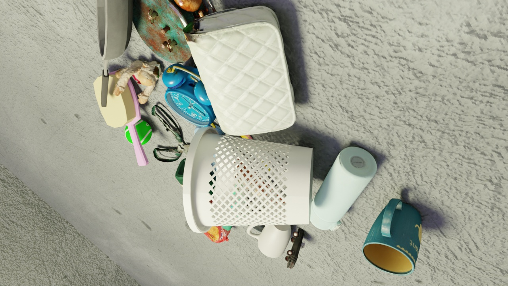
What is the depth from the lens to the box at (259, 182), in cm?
81.3
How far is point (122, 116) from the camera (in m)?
0.820
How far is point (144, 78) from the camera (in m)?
0.709
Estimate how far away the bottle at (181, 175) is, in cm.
87.2
